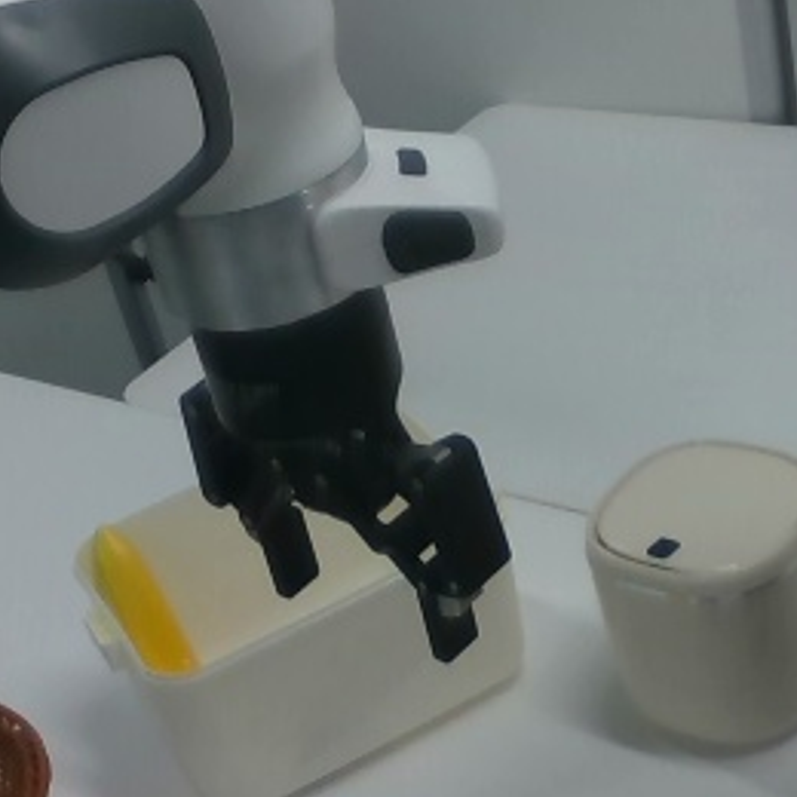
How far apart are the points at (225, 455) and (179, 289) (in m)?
0.135
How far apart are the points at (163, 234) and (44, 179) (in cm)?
9.3
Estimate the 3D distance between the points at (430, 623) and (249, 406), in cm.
12.1
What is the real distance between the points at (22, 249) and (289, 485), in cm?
21.1
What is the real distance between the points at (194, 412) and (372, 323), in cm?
11.2
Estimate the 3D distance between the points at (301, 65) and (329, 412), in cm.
13.2
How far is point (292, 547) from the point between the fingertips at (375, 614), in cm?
4.8
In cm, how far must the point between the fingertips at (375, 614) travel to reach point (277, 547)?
5.1
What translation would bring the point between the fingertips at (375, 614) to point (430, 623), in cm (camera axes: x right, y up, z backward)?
2.3, 0.0, 4.6
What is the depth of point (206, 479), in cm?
79.0
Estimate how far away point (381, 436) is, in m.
0.703
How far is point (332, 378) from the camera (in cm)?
68.0
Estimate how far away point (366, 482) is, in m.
0.712
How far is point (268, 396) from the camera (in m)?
0.681
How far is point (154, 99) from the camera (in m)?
0.568
